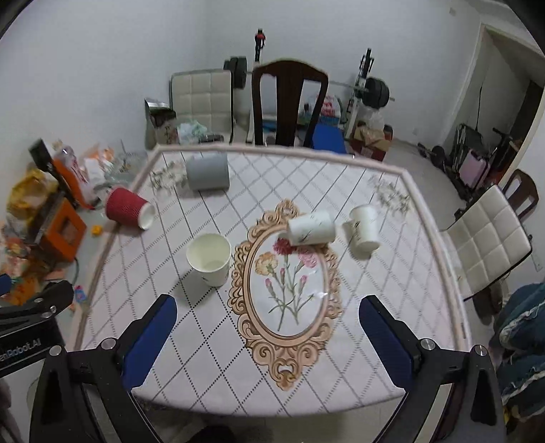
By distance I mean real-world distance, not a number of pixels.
range point <86, 236> to point <83, 302>: 0.197 meters
distant one of point <119, 247>, point <276, 159>: point <276, 159>
point <204, 373> depth value: 0.291 meters
distance from camera to point <83, 302>: 0.323 meters
